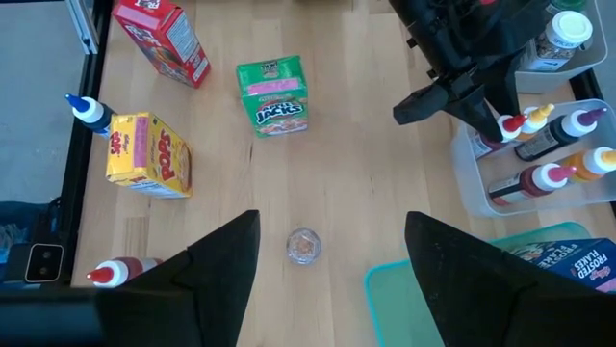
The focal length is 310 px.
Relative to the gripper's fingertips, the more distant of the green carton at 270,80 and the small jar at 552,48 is the small jar.
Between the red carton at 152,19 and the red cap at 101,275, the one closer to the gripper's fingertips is the red cap.
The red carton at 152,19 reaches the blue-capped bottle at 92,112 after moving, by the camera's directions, 0.070 meters to the left, 0.106 meters down and 0.002 meters forward.
